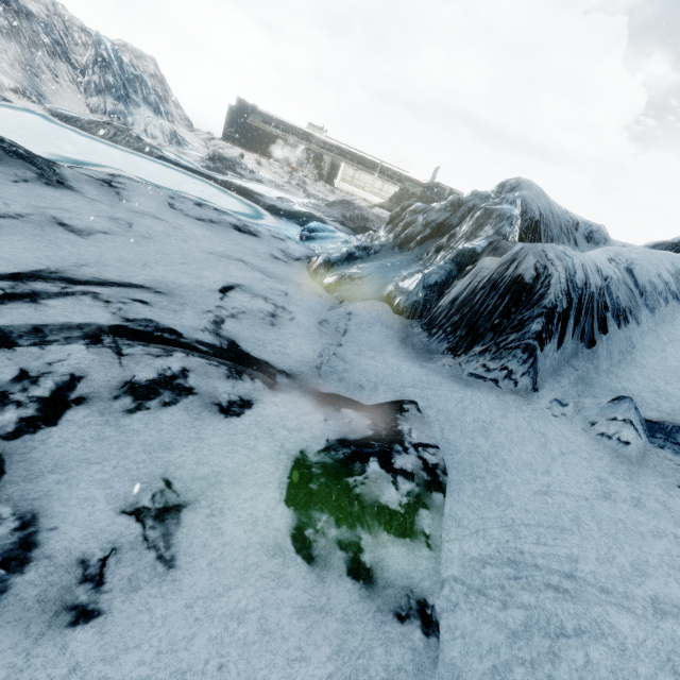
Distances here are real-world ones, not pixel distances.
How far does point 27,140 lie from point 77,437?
57.4 ft

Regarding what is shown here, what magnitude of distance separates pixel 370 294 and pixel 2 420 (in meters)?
7.69

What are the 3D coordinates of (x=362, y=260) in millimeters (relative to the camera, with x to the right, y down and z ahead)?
(713, -2470, 10609)

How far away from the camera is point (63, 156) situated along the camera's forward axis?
43.8 feet

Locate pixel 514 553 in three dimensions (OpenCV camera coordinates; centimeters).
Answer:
(171, 209, 333)

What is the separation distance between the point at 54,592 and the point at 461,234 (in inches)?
382

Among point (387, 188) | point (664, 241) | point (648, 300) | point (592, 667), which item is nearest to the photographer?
point (592, 667)

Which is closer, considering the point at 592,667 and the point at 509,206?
the point at 592,667

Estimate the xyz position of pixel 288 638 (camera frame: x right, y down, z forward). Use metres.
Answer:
(-0.37, 2.15, 2.45)

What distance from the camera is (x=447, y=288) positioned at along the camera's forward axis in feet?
26.7

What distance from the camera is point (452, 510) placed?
3703 mm

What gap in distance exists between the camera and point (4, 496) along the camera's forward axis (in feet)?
7.98

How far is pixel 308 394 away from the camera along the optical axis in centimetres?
496

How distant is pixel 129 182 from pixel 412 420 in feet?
42.4

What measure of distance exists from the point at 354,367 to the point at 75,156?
53.6ft

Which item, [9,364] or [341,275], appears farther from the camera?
[341,275]

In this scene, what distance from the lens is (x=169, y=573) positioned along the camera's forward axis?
251cm

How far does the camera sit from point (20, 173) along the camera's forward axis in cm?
846

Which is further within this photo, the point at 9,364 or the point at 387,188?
the point at 387,188

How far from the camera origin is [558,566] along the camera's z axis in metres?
3.21

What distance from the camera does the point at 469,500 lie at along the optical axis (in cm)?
381

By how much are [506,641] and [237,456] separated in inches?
110

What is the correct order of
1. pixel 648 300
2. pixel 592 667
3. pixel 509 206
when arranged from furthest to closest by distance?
pixel 509 206
pixel 648 300
pixel 592 667
